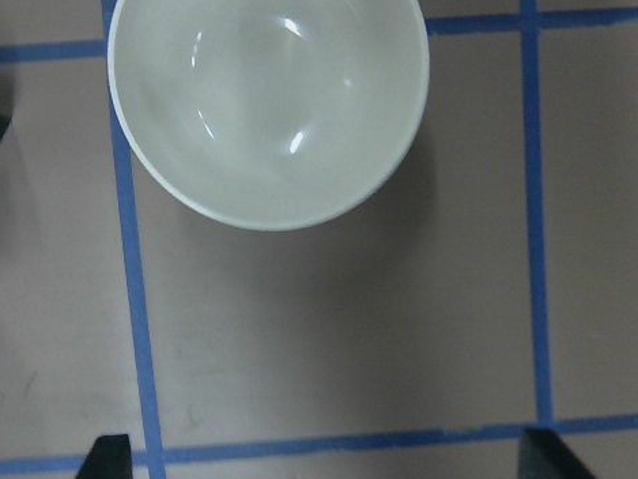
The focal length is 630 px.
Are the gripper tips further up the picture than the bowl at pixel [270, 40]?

No.

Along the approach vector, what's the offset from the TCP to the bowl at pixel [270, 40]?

212 millimetres.

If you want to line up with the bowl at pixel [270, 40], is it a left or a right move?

Left.

